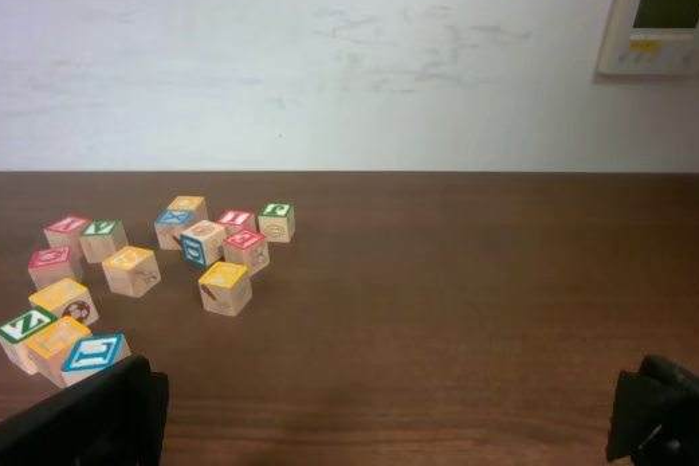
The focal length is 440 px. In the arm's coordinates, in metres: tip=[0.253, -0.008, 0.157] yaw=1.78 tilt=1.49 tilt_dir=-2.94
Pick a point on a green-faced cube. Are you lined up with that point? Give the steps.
Green-faced cube: pixel (12, 332)
Spot straight below the gripper: below the picture
Offset right in the picture ≈ -0.246 m
Offset up in the picture ≈ 0.156 m
Picture right, in the arm's axes = (cos(yaw), sin(yaw)) = (cos(1.78), sin(1.78)) = (-0.208, 0.978)
Picture up, in the arm's axes = (-sin(yaw), cos(yaw)) = (-0.978, -0.208)
Move = offset right × picture right + offset up × picture up = -0.246 × (-0.208, 0.978) + 0.156 × (-0.978, -0.208) = (-0.101, -0.273) m
Target = tip + move = (0.253, -0.008) + (-0.101, -0.273) = (0.152, -0.281) m
Length of the move = √((-0.101)² + (-0.273)²) = 0.291 m
Lined up (within 0.02 m)? 0.291 ≥ 0.02, so no
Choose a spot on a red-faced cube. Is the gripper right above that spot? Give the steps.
Red-faced cube: pixel (54, 265)
Spot straight below the gripper: below the picture
Offset right in the picture ≈ -0.268 m
Offset up in the picture ≈ 0.236 m
Picture right, in the arm's axes = (cos(yaw), sin(yaw)) = (cos(1.78), sin(1.78)) = (-0.208, 0.978)
Picture up, in the arm's axes = (-sin(yaw), cos(yaw)) = (-0.978, -0.208)
Move = offset right × picture right + offset up × picture up = -0.268 × (-0.208, 0.978) + 0.236 × (-0.978, -0.208) = (-0.175, -0.311) m
Target = tip + move = (0.253, -0.008) + (-0.175, -0.311) = (0.078, -0.319) m
Length of the move = √((-0.175)² + (-0.311)²) = 0.357 m
Lined up (within 0.02 m)? 0.357 ≥ 0.02, so no
